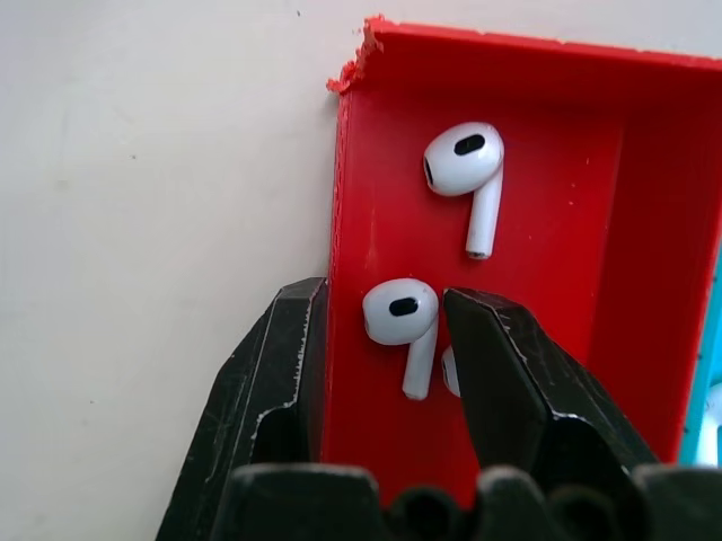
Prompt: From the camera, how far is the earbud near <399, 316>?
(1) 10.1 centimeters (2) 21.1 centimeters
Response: 1

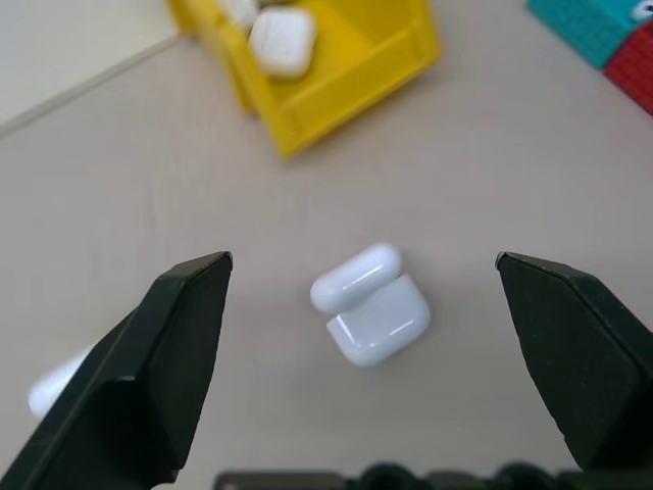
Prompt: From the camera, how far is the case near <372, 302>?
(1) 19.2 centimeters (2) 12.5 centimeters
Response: 1

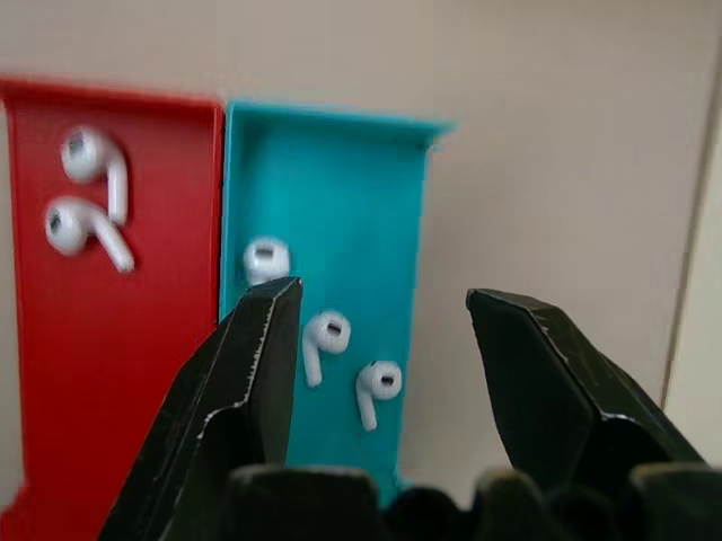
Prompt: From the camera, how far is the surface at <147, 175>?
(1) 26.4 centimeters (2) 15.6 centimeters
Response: 2

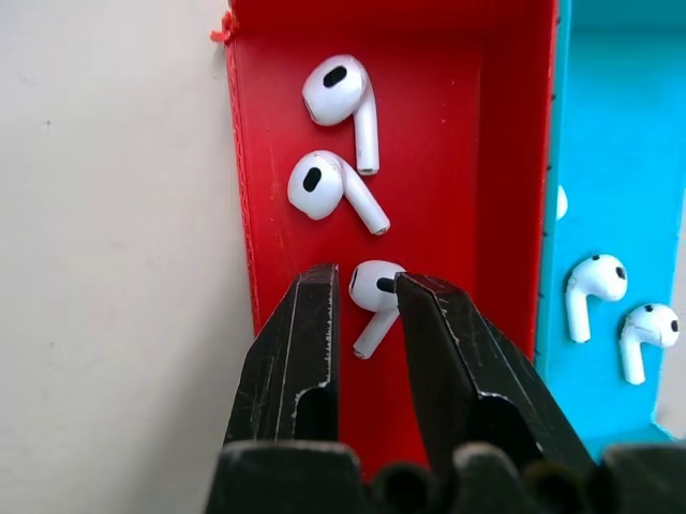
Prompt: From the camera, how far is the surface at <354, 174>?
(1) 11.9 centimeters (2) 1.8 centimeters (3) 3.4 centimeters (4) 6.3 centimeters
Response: 1

